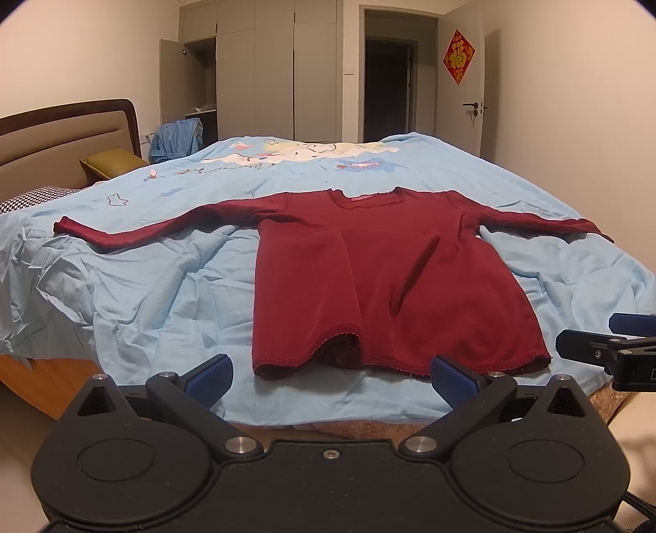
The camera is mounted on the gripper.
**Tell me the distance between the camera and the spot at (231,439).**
Around 6 centimeters.

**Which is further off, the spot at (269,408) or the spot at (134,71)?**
It's the spot at (134,71).

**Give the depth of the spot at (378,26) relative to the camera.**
287 centimeters.

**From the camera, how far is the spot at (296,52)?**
The depth is 244 centimeters.

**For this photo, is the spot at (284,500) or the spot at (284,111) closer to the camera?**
The spot at (284,500), it seems.

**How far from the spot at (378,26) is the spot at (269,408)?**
It comes to 433 centimeters.

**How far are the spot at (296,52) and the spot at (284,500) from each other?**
About 338 centimeters, straight-line.

